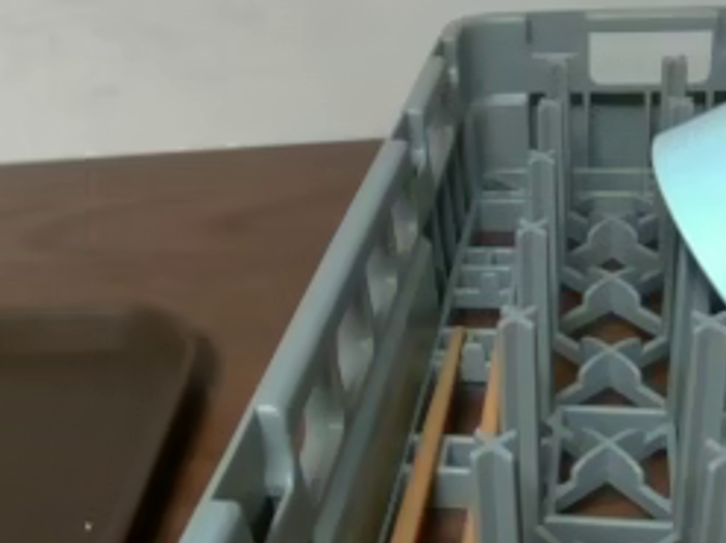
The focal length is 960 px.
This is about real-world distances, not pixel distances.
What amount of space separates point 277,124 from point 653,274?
288mm

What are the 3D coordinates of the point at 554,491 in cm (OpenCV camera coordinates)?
(6.3, 7.2, 30.7)

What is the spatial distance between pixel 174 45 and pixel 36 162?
0.420ft

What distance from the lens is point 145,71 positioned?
0.609m

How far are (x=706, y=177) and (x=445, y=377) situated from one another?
128 mm

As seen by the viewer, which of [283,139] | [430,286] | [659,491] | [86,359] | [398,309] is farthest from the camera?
[283,139]

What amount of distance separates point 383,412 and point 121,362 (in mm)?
163

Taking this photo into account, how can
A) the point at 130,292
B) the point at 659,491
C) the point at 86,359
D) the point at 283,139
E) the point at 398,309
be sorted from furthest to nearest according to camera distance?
the point at 283,139 > the point at 130,292 > the point at 86,359 > the point at 398,309 > the point at 659,491

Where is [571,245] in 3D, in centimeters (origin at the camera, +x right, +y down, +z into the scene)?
(10.1, -1.3, 45.4)

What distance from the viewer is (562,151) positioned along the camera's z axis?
0.494 m

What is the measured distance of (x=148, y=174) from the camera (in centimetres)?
61.2

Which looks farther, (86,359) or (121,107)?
(121,107)

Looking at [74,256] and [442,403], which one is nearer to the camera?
[442,403]

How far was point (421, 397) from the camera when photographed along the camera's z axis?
356 mm

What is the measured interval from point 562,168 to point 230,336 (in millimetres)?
189

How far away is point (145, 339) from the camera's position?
1.440 feet

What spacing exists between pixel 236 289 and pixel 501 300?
5.39 inches

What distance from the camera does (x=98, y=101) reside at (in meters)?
0.623

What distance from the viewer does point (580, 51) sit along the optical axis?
0.483 metres

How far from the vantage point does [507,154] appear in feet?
1.686

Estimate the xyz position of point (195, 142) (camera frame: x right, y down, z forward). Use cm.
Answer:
(-10.6, -8.3, 63.0)

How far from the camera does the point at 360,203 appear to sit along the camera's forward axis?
0.316 meters
